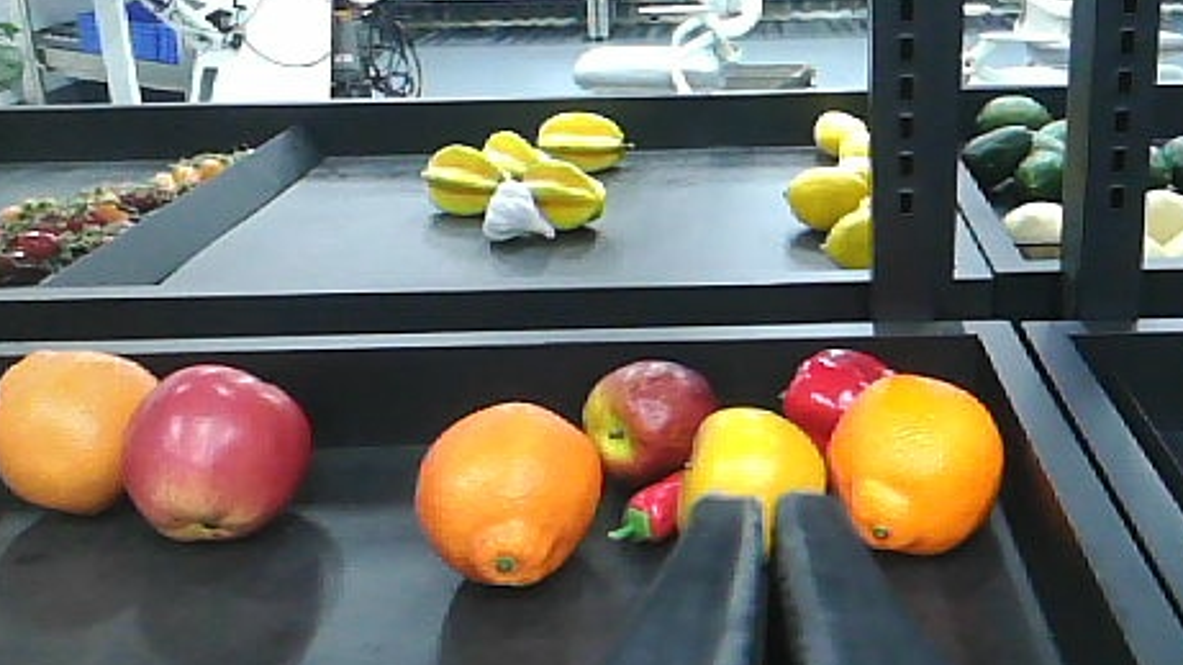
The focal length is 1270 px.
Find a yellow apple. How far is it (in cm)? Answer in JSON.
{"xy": [750, 455], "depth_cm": 64.7}
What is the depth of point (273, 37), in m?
3.385
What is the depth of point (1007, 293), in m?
0.906
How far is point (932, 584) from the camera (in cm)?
65.8
